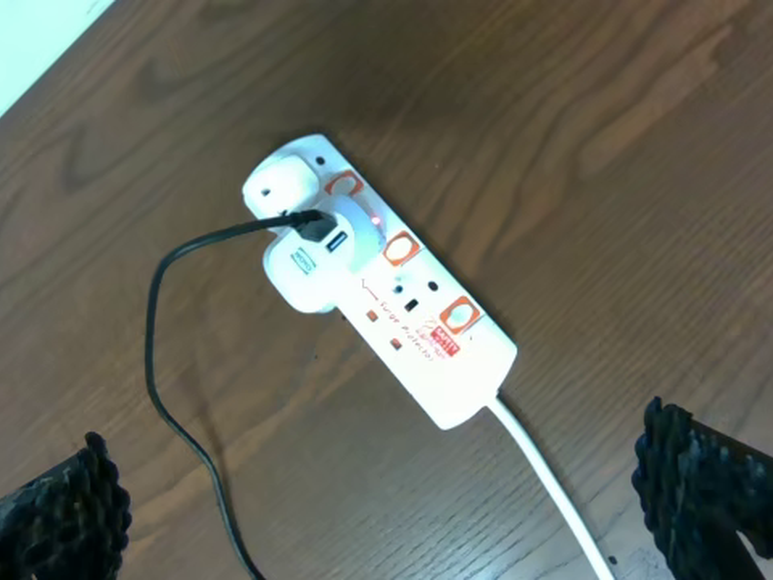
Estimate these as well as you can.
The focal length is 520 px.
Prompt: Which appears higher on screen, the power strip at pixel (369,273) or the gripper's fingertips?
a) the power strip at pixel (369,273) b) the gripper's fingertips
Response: a) the power strip at pixel (369,273)

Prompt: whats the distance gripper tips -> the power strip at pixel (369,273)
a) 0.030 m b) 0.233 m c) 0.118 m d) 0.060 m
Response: b) 0.233 m

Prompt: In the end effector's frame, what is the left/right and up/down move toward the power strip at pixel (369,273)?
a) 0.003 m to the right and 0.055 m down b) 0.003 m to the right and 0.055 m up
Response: a) 0.003 m to the right and 0.055 m down

